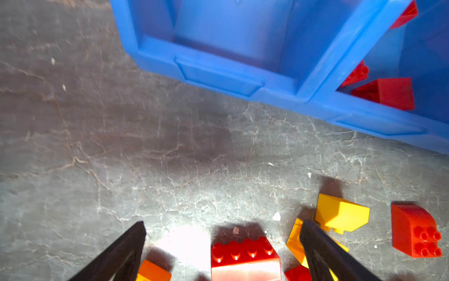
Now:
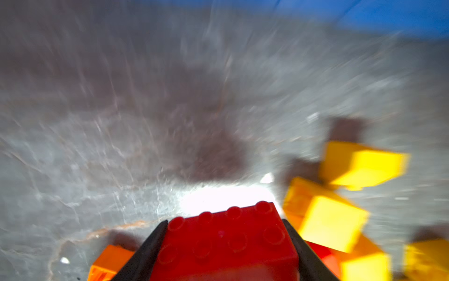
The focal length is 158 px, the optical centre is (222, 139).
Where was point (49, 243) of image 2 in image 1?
[92, 253]
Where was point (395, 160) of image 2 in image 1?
[366, 211]
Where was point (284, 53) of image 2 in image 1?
[291, 131]
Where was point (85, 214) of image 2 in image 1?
hidden
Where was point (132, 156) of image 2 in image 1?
[180, 185]
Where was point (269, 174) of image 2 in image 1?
[279, 213]
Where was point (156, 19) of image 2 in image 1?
[215, 100]
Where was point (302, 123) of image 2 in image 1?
[302, 178]
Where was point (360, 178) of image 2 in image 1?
[342, 222]
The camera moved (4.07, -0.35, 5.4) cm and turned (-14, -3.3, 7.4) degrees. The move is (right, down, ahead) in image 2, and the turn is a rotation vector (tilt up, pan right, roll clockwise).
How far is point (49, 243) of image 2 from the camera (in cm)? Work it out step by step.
In image 1: (92, 253)
Lens distortion: small, but non-square pixels can throw off triangulation
Depth ≈ 13.7 cm
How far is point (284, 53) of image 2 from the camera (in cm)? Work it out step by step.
In image 1: (291, 131)
Lens distortion: small, but non-square pixels can throw off triangulation
Depth ≈ 11.9 cm
